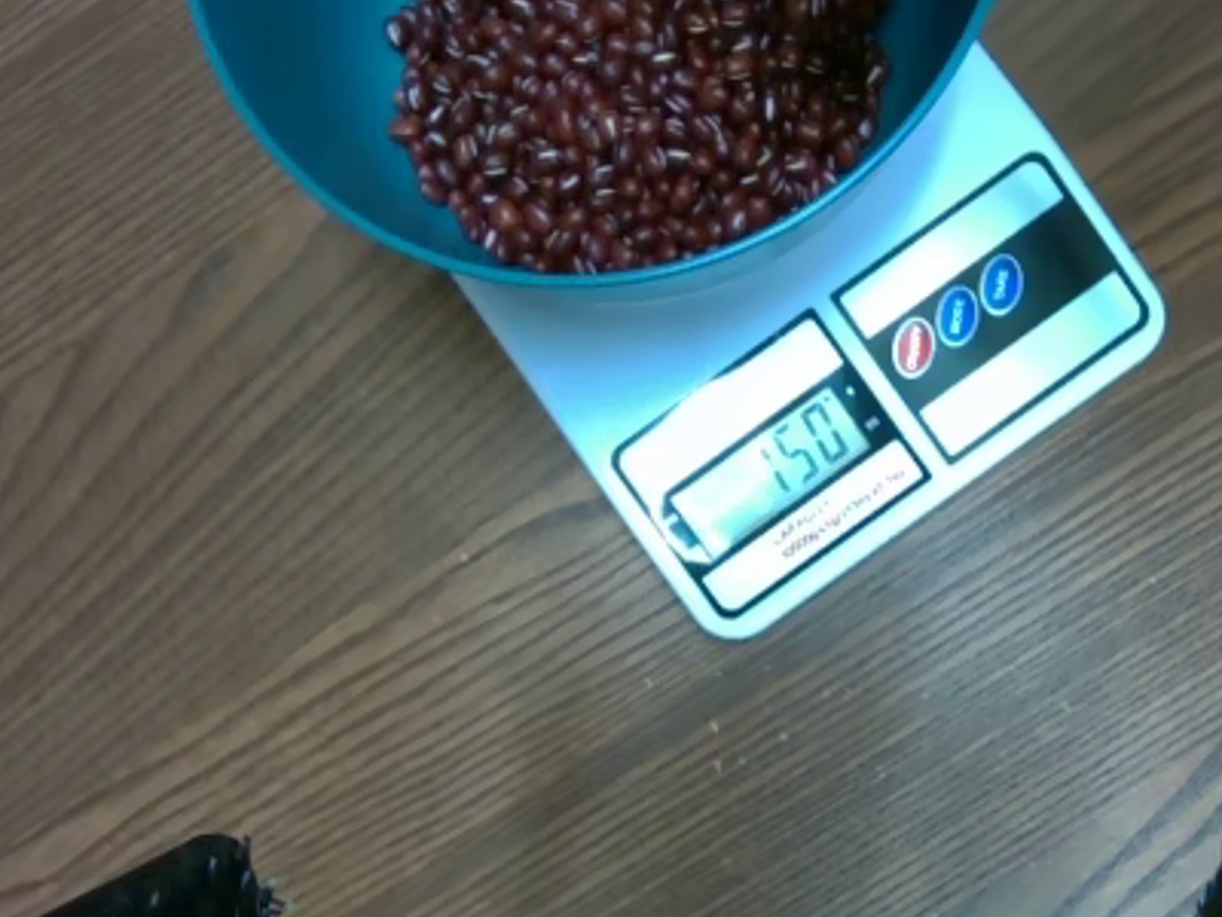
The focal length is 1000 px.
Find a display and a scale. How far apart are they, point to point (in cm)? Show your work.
Display: at (780, 466), depth ≈ 26.7 cm
Scale: at (786, 401), depth ≈ 26.6 cm
Gap in the image plane ≈ 1.7 cm
Depth gap = 26.7 - 26.6 = 0.1 cm
Distance = sqrt(gap in the image plane^2 + depth gap^2) = sqrt(1.7^2 + 0.1^2) = 1.7 cm
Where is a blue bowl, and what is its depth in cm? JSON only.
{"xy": [303, 62], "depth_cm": 22.4}
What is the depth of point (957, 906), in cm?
27.5
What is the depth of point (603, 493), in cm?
28.8
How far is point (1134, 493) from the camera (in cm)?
27.8
